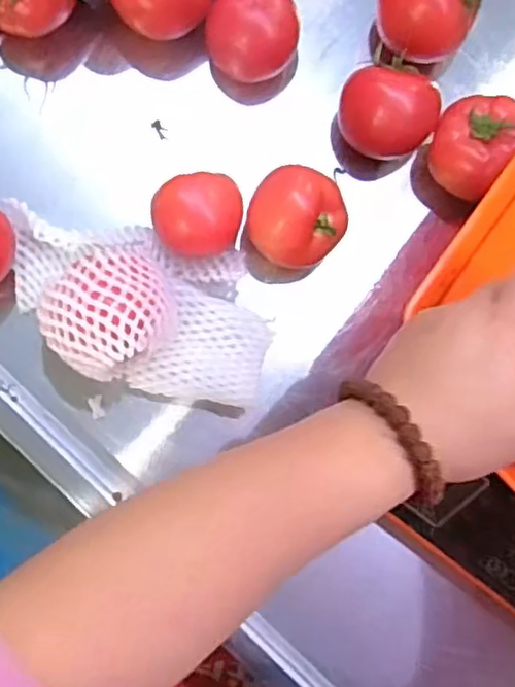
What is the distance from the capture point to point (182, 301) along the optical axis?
0.482 meters

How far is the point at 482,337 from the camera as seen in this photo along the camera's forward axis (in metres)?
0.317

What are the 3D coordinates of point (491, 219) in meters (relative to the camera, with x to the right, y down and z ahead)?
(0.139, -0.074, 0.400)

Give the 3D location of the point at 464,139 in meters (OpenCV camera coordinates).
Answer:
(0.147, -0.146, 0.477)

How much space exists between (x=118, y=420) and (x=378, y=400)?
255 mm

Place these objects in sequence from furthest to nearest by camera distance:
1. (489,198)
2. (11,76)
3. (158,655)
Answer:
(11,76) → (489,198) → (158,655)

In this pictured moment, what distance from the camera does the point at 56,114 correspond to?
57.0 centimetres

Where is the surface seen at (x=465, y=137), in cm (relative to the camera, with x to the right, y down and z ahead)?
(14.7, -14.7, 47.6)

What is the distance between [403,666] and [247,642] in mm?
265

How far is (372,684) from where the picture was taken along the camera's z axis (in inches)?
27.30

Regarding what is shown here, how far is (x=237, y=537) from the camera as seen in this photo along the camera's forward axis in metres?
0.294

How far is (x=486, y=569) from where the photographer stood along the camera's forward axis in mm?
472

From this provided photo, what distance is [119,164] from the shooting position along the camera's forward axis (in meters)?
0.609

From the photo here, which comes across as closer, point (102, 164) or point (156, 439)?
point (156, 439)

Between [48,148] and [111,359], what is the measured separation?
248mm

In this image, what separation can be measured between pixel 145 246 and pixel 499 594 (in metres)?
0.344

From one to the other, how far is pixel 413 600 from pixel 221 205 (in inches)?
16.59

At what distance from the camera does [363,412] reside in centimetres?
31.4

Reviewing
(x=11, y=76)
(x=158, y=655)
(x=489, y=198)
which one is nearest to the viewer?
(x=158, y=655)

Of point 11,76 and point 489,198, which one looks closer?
point 489,198

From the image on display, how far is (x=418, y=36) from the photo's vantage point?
48.5 cm

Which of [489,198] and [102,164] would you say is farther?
[102,164]

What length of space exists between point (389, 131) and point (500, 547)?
0.295 meters
